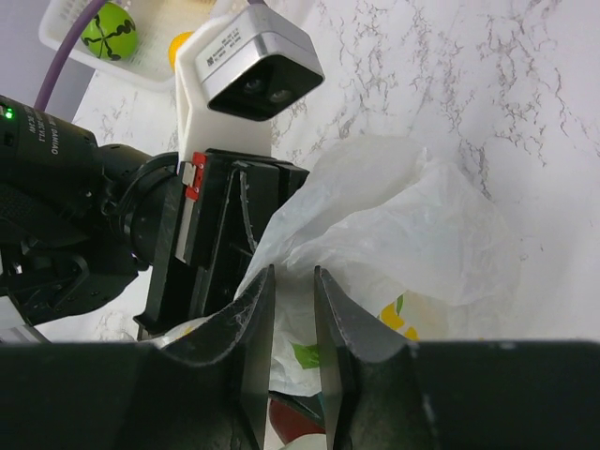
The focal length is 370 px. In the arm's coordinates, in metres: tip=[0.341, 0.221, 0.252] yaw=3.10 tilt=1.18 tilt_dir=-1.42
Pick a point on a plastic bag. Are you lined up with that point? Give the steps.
Plastic bag: pixel (392, 219)
Spot straight below the gripper: (296, 277)
Gap right in the image ≈ 0.038 m
Gap up in the image ≈ 0.026 m
Image right, in the arm's axes = (cos(yaw), sin(yaw)) = (cos(3.10), sin(3.10)) = (-0.999, 0.042)
Image up, in the arm's axes = (-sin(yaw), cos(yaw)) = (-0.042, -0.999)
Move = gap right · image right + gap up · image up = 0.038 · (-0.999, 0.042) + 0.026 · (-0.042, -0.999) = (-0.039, -0.024) m
Target = tip + move = (0.341, 0.221) + (-0.039, -0.024) = (0.302, 0.197) m
Length of the move = √((-0.039)² + (-0.024)²) = 0.046 m
Lined up (within 0.02 m)? 0.046 ≥ 0.02, so no
